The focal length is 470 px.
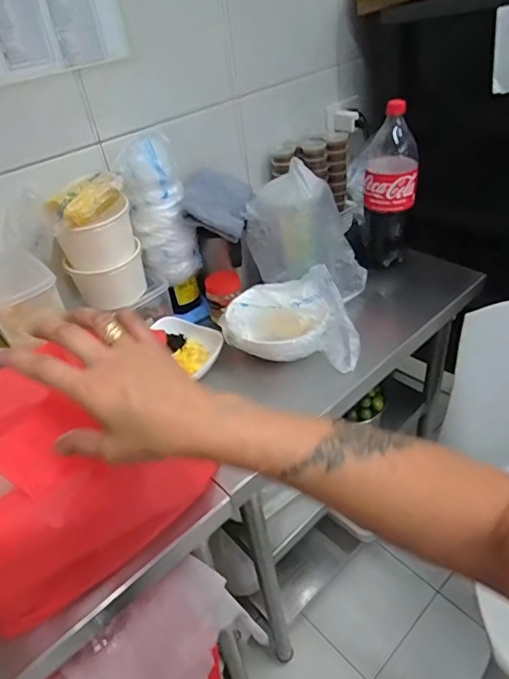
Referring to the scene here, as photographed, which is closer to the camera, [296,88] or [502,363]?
[296,88]

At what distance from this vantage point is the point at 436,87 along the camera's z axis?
921 millimetres

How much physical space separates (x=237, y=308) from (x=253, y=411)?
0.510 meters

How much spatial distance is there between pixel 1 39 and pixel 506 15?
77.8cm

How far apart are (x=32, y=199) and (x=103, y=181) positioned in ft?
0.361

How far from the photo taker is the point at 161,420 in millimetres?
306

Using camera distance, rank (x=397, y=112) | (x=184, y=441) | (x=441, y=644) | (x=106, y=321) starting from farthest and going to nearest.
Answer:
1. (x=441, y=644)
2. (x=397, y=112)
3. (x=106, y=321)
4. (x=184, y=441)

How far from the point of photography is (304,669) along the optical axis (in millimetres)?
1163

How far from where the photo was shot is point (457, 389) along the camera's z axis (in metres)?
1.782

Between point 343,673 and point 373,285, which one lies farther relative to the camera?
point 343,673

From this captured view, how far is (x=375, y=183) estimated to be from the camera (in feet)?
2.889

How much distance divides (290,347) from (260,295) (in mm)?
154

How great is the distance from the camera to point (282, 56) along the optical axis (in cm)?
116.3

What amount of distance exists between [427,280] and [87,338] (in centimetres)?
81.6

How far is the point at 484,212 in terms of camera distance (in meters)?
0.996

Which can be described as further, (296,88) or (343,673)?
(343,673)

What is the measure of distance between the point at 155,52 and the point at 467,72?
1.981ft

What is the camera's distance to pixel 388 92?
1056mm

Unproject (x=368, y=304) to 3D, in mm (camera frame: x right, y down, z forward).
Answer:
(246, -76, 1009)

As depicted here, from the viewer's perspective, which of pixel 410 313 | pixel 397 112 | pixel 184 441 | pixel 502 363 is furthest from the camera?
pixel 502 363

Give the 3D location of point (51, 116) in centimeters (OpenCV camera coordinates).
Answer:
(-31.9, -35.1, 73.7)

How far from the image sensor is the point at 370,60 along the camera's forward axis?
3.421 feet

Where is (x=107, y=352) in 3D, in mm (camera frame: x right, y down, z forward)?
(-104, 9, 332)
